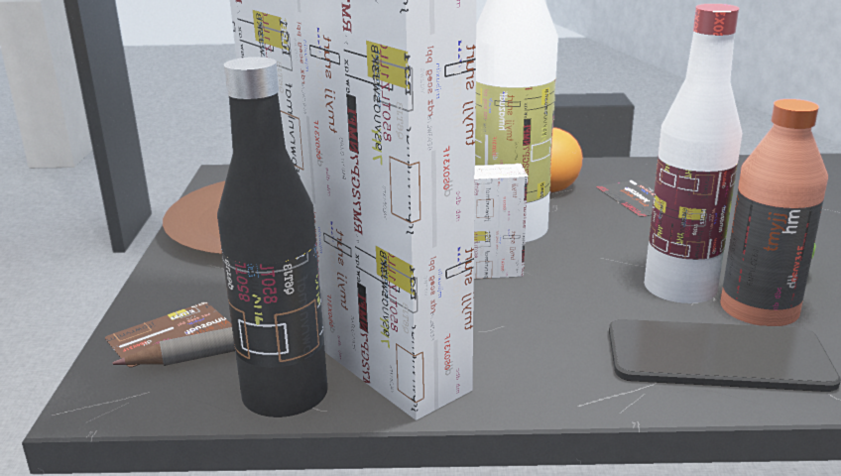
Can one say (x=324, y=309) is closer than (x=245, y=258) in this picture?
No

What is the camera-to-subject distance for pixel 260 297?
523 mm

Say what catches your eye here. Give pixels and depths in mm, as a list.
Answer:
- card (167, 329): 664 mm
- bottle (696, 168): 639 mm

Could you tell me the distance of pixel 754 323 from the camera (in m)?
0.657

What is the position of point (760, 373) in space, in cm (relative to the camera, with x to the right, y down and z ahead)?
(23.5, 9.4, 58.4)

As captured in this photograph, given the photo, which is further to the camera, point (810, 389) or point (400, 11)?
point (810, 389)

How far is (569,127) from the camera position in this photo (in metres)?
2.725

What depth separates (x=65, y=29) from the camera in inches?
125.75

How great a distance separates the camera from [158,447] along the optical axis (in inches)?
21.62

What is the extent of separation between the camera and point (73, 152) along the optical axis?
324.7cm

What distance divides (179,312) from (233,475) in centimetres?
108.3

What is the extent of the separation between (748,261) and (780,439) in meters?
0.147

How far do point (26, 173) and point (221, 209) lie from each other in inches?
119.66

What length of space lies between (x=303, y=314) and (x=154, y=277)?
0.860 feet

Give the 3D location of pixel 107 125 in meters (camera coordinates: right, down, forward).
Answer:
(-0.908, -0.326, 2.448)

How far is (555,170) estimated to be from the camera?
86.4 centimetres

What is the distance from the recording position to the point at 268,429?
0.551m

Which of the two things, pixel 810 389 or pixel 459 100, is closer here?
pixel 459 100
